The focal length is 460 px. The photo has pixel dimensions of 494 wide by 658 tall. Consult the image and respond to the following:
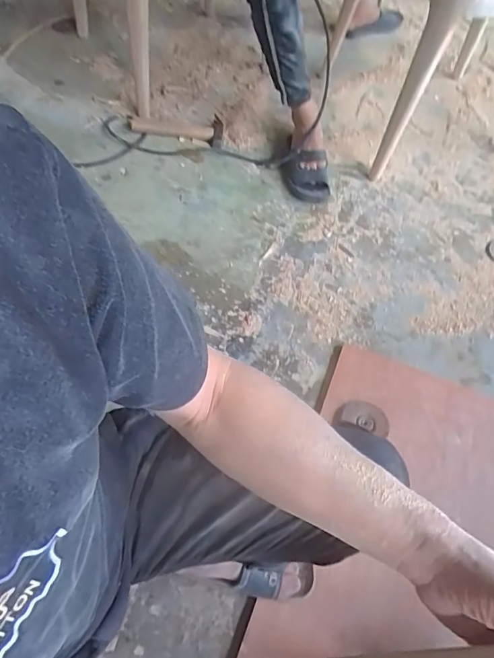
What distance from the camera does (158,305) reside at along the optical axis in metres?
0.297

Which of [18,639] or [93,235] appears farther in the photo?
[18,639]

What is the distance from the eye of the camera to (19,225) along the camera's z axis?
196 mm

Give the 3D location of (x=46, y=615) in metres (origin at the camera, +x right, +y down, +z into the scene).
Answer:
(-0.135, 0.192, 0.307)

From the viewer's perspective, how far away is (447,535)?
33.0cm

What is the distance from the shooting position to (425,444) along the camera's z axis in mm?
899

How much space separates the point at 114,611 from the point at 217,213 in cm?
95.2

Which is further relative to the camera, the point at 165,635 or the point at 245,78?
the point at 245,78

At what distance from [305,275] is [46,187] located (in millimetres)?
952

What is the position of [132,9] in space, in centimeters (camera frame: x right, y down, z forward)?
(-28.8, -80.7, 115.5)

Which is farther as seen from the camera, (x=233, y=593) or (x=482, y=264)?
(x=482, y=264)

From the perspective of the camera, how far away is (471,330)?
1.064m

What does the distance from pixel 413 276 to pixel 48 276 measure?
3.479ft

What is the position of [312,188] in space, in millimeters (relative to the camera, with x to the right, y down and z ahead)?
(181, -387, 1261)

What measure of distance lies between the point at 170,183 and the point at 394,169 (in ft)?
2.134

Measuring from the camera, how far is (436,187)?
132.4 cm

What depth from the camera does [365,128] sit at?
4.706 feet

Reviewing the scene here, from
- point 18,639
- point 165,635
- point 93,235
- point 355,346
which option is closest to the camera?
point 93,235

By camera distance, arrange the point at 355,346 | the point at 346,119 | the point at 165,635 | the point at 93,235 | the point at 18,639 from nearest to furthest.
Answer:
the point at 93,235 < the point at 18,639 < the point at 165,635 < the point at 355,346 < the point at 346,119

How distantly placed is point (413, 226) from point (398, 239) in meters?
0.069

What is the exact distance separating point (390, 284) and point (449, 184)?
44.3cm

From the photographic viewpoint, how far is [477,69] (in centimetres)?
167.5

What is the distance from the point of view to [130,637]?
0.720 m
